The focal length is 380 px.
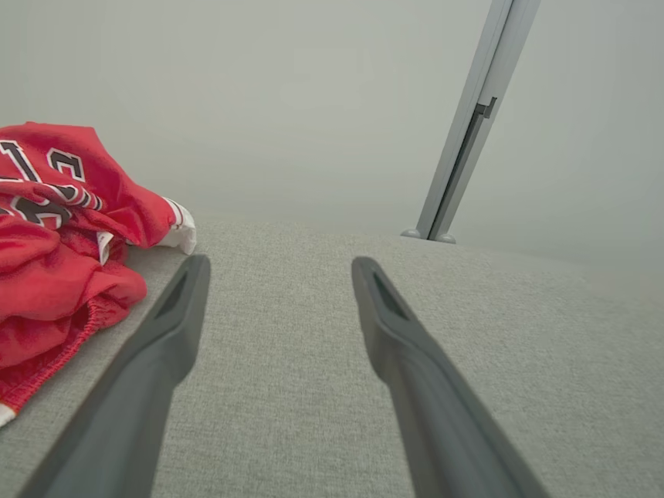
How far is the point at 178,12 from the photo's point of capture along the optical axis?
56.7 cm

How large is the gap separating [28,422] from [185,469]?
0.087m

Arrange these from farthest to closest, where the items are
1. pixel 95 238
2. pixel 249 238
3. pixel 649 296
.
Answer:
pixel 649 296
pixel 249 238
pixel 95 238

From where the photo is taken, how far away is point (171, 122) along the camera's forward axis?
25.62 inches

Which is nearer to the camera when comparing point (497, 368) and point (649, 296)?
point (497, 368)

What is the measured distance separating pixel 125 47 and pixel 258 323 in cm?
57.5

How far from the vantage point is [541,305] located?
1.200 ft

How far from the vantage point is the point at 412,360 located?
75 mm

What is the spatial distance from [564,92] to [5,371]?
796 millimetres

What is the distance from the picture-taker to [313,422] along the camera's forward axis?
0.216m

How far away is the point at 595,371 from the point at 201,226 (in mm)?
364

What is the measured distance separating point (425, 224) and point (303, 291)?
51.2 cm

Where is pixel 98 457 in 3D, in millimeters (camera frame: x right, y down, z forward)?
(-35, 32, 54)

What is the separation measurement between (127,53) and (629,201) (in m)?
0.942

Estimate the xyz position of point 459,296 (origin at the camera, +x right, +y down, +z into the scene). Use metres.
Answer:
(0.113, 0.042, 0.353)

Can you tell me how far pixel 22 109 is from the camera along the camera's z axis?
62.5 cm

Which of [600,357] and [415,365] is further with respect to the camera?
[600,357]

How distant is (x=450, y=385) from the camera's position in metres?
0.069

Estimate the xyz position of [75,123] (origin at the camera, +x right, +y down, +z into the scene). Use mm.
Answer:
(-469, -231, 643)

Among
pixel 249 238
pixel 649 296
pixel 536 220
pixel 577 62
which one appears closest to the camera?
pixel 249 238

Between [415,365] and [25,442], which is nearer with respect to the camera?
[415,365]

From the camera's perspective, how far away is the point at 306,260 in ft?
1.189

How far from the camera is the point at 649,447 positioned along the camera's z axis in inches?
9.82
